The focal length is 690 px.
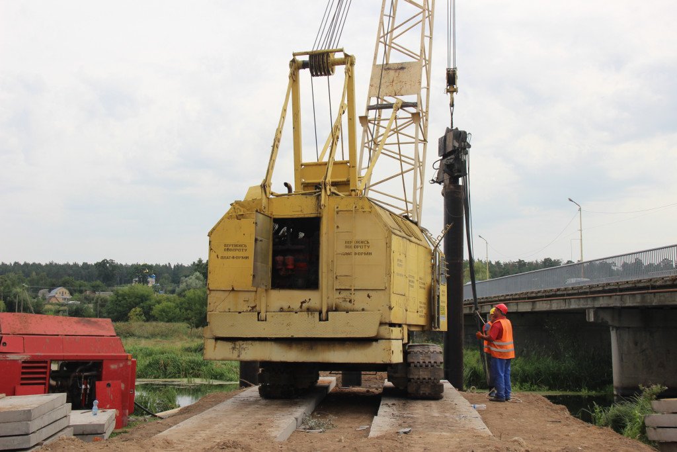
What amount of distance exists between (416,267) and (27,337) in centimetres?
588

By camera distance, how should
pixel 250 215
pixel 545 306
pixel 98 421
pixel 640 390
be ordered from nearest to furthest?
pixel 98 421, pixel 250 215, pixel 640 390, pixel 545 306

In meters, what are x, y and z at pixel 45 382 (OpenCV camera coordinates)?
(-3.98, 2.12, 9.31)

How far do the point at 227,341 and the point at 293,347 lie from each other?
39.9 inches

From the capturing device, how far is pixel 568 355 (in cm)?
2786

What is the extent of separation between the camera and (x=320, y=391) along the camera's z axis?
39.9ft

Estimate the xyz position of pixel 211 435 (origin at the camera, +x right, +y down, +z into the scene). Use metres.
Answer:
(-1.40, 2.29, 7.52)

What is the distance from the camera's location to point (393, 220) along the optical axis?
11.0 m

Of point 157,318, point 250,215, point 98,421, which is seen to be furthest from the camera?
point 157,318

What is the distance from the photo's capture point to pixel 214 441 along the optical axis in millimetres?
7059

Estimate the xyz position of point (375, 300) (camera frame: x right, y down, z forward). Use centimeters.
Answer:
(53, 106, 969)

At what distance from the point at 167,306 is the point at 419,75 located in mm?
59732

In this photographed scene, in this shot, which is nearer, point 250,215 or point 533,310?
point 250,215

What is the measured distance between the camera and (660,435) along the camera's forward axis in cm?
721

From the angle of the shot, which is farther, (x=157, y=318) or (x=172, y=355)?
(x=157, y=318)

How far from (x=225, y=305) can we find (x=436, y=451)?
451 cm

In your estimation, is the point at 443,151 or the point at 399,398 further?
the point at 443,151

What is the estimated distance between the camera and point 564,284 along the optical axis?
29344mm

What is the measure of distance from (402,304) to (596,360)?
1924 centimetres

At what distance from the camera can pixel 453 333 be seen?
15227 millimetres

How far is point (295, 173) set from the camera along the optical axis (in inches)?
501

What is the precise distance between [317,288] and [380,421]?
2416 mm

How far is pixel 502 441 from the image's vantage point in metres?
7.02
